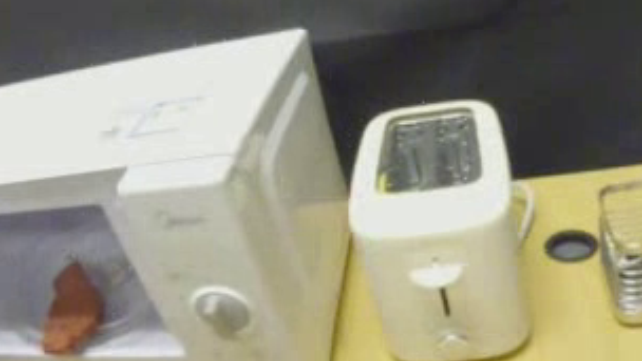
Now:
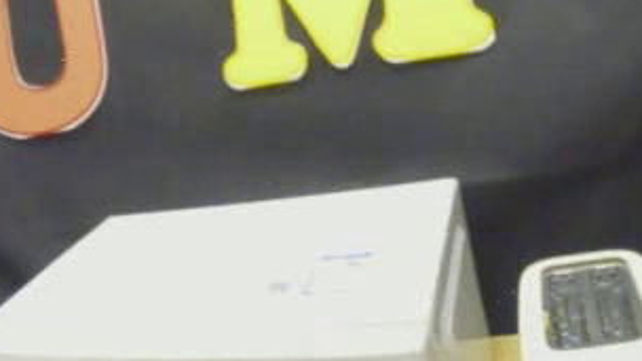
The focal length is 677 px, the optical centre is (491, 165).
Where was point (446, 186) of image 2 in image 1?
[295, 35]
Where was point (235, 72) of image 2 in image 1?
out of view
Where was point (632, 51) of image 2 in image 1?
out of view
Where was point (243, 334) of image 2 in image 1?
[70, 174]
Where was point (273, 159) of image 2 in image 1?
[144, 28]
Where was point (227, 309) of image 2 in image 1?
[62, 154]
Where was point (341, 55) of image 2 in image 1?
out of view
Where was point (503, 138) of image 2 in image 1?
out of view
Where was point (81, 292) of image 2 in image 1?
out of view
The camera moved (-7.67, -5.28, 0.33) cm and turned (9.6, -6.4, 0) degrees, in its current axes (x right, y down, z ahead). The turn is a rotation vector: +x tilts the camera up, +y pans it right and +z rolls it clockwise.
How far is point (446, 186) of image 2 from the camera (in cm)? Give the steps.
Same point in image 1: (295, 35)
Lens distortion: too large to triangulate
Estimated depth ≈ 65.0 cm
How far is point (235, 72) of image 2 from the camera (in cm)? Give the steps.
Same point in image 1: out of view, so can't triangulate
Estimated depth ≈ 83.3 cm
